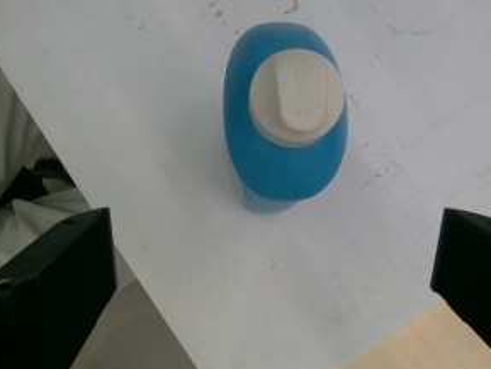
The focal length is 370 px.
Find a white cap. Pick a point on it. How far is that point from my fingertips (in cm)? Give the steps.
Where the fingertips would meet: at (268, 225), depth ~ 11.2 cm
White cap: at (296, 89), depth ~ 11.8 cm
Ahead = object depth - fingertip depth = 11.8 - 11.2 = 0.6 cm
Right of the fingertips ~ 1.0 cm
Down from the fingertips ~ -4.3 cm
Straight-line distance = sqrt(ahead**2 + right**2 + down**2) = sqrt(0.6**2 + 1.0**2 + (-4.3)**2) = 4.5 cm
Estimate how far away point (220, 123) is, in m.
0.318
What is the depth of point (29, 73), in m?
0.319
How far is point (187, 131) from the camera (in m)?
0.317
